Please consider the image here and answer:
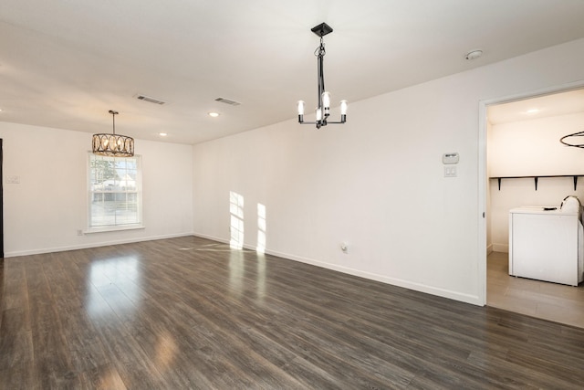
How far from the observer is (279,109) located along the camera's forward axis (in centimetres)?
438

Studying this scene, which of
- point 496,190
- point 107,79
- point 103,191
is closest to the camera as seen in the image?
point 107,79

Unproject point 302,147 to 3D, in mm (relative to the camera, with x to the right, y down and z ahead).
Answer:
(187, -844, 4773)

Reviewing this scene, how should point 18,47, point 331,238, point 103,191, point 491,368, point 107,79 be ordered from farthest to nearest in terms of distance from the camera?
point 103,191, point 331,238, point 107,79, point 18,47, point 491,368

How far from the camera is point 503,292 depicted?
3305 millimetres

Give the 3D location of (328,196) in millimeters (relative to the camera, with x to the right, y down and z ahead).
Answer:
(601, 30, 4363)

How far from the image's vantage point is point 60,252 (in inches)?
219

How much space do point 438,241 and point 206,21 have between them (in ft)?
10.8

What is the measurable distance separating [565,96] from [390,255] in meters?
3.15

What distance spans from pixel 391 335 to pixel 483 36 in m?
2.73

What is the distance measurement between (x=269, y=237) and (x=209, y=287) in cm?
200

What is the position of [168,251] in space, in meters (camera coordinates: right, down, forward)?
(-2.62, 1.20, 5.68)

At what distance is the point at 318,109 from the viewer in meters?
2.43

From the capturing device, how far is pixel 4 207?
513 cm

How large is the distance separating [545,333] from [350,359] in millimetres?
1813

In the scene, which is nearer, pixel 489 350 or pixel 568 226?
pixel 489 350

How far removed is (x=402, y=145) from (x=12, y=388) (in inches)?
164

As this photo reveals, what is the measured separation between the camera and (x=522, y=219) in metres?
3.87

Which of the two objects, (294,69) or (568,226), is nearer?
(294,69)

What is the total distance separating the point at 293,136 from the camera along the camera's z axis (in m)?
4.93

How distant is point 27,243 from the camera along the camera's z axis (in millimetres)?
5363

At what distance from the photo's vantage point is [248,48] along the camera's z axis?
100 inches

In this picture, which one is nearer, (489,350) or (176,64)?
(489,350)
